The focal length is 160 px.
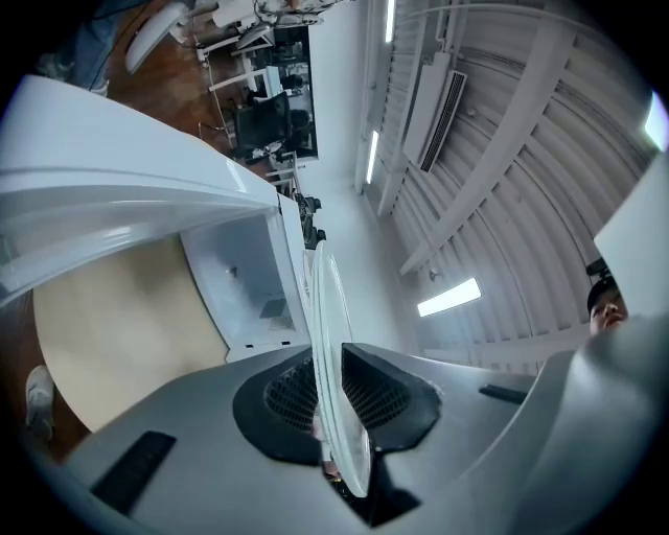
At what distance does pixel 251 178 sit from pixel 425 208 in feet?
10.085

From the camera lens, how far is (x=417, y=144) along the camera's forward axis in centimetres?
181.2

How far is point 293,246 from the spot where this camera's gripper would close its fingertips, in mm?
268

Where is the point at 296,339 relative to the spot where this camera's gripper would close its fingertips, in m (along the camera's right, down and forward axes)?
(-0.104, 0.128, 0.261)

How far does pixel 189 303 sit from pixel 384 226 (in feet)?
13.263

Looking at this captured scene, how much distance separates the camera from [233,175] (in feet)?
0.365

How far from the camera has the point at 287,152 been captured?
3.493m

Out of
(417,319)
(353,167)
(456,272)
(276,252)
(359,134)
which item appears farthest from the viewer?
(353,167)

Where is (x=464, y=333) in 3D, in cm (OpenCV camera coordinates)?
(200.4, 103.1, 192.6)

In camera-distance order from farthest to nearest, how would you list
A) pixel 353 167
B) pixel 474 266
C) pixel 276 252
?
pixel 353 167
pixel 474 266
pixel 276 252

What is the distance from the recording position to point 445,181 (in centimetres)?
189.4

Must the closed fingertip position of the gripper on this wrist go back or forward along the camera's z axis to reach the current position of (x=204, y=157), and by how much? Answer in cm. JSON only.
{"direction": "back", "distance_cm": 3.9}

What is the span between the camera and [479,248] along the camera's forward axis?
1594 millimetres

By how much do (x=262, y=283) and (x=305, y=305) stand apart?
0.250 m

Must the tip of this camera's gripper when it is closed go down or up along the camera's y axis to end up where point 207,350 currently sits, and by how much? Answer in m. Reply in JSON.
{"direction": "down", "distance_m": 0.151}

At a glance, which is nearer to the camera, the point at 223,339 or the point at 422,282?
the point at 223,339

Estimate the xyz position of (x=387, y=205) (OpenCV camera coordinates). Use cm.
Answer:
(129.1, -151.7, 362.3)

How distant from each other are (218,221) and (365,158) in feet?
14.402

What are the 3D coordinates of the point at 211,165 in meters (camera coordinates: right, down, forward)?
(-0.084, -0.069, 0.081)

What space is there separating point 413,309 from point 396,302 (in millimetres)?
387

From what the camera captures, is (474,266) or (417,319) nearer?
(474,266)

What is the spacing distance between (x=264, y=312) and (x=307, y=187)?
471.4cm

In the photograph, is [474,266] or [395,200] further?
[395,200]

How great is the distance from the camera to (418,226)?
112.22 inches

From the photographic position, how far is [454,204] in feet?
5.198

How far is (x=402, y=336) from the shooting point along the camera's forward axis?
9.209 feet

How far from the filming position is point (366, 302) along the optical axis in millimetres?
3103
